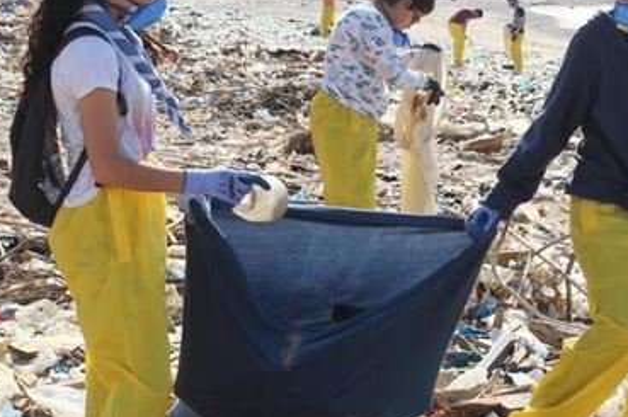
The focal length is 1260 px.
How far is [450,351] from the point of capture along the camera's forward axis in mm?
5529

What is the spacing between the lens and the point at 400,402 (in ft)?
12.7

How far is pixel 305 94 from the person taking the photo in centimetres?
1465

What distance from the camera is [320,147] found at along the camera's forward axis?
601 centimetres

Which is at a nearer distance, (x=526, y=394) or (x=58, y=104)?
(x=58, y=104)

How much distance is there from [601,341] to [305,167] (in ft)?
23.4

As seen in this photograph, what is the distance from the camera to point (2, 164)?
33.5ft

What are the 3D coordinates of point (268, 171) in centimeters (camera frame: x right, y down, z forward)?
(-38, -31, 1048)

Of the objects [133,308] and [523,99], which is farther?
[523,99]

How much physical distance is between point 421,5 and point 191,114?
26.4ft

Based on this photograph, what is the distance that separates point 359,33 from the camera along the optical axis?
5.84 m

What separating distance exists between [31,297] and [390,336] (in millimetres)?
3091

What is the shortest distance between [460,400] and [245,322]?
1459 mm

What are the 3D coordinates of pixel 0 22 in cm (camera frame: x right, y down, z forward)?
(-592, -352, 2448)

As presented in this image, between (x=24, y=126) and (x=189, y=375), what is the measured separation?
2.84 feet

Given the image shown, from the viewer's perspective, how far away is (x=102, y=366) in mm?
3387

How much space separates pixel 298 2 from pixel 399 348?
61.6m

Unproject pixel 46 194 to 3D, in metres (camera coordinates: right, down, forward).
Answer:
(-0.68, -0.03, 3.29)

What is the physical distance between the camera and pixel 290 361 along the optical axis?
3.60 meters

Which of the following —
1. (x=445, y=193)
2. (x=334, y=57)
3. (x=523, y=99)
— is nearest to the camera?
(x=334, y=57)

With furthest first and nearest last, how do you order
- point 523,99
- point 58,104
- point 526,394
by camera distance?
point 523,99
point 526,394
point 58,104

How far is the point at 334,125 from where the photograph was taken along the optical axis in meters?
5.93

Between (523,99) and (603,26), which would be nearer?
(603,26)
